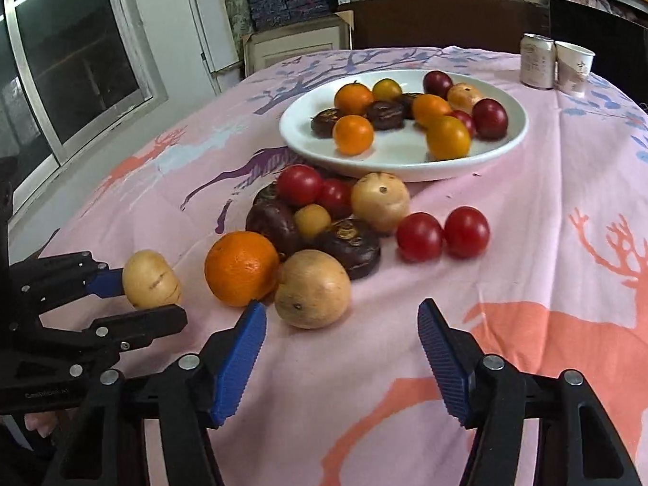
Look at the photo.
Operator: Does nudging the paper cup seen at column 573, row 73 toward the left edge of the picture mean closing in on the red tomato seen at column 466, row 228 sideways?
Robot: yes
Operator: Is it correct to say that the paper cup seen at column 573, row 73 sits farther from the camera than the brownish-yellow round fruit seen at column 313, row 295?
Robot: yes
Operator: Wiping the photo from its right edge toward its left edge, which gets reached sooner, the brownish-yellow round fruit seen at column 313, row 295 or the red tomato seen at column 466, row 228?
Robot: the red tomato
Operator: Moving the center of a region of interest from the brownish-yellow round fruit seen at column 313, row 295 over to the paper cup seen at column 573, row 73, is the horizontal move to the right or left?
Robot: right
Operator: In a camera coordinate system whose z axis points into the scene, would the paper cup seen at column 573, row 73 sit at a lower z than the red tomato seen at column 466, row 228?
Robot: no
